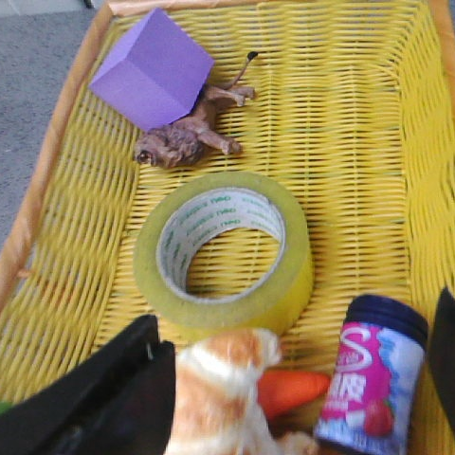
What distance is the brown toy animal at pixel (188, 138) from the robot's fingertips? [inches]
10.4
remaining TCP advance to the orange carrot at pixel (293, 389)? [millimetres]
117
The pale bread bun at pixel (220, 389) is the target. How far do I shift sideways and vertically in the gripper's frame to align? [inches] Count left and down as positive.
[1.4, 3.1]
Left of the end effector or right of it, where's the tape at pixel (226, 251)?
left
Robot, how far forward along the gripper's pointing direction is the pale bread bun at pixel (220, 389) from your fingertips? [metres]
0.075
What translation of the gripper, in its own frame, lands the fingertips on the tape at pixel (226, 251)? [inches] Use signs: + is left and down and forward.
[2.0, 2.9, 8.5]
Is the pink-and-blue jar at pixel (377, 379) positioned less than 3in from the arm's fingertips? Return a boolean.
False
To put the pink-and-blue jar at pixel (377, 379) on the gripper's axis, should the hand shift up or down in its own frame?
down
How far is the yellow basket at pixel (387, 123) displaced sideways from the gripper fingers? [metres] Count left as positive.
-0.074
